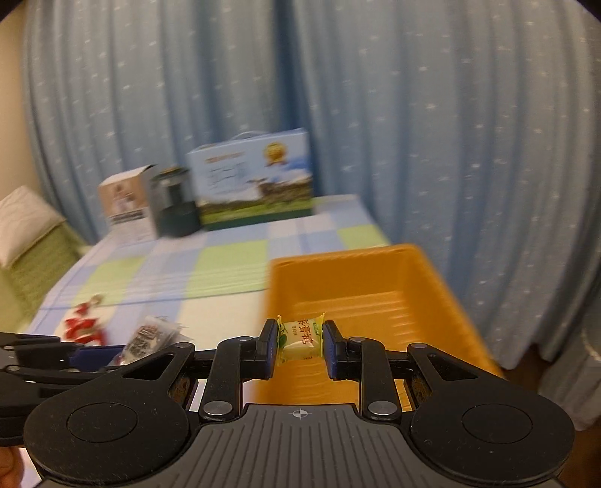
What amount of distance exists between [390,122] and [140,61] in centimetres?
89.9

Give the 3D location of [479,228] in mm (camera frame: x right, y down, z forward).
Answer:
(622, -109, 833)

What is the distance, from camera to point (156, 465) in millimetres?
36

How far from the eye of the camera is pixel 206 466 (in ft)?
0.128

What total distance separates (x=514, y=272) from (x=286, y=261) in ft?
2.986

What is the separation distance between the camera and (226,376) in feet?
0.234

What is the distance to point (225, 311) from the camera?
0.416m

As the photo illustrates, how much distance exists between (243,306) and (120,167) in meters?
0.977

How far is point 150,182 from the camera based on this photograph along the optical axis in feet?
2.100

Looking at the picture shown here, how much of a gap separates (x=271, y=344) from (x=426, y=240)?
85.4cm

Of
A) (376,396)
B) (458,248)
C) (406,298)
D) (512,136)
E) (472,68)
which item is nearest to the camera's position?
(376,396)

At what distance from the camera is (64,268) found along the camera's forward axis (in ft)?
3.285

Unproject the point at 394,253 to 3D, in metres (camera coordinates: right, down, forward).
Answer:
(0.137, -0.009, 0.390)

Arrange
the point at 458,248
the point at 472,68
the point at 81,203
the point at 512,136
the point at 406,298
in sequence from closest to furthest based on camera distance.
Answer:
1. the point at 406,298
2. the point at 472,68
3. the point at 512,136
4. the point at 458,248
5. the point at 81,203

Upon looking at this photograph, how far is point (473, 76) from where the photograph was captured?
0.558 meters

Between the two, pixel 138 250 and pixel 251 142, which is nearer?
pixel 251 142

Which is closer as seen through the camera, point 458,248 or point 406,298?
point 406,298

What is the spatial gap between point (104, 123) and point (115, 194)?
585 millimetres

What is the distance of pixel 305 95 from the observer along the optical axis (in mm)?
695

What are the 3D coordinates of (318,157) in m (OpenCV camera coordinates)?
(0.055, -0.296, 0.776)

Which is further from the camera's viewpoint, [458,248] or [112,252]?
[458,248]

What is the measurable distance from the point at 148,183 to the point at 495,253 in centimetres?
114.4

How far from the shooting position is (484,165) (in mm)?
706
